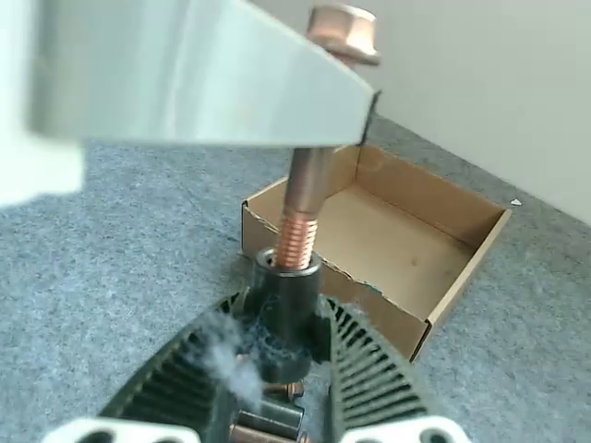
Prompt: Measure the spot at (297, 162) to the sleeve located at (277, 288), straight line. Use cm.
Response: Approx. 3.0 cm

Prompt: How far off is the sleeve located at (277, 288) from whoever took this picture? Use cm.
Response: Approx. 9.8 cm

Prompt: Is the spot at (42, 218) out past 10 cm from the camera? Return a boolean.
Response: True

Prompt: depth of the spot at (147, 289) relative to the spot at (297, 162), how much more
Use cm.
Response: Approx. 19.5 cm

